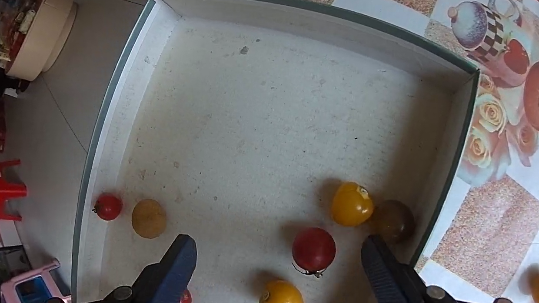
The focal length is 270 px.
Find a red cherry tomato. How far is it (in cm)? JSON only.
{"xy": [314, 246], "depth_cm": 12.8}
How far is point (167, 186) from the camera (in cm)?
17.3
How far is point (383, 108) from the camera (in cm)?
13.6
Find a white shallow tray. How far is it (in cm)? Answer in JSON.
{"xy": [242, 104], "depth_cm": 15.9}
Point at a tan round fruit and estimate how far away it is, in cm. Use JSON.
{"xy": [148, 218], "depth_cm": 15.4}
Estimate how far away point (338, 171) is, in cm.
14.1
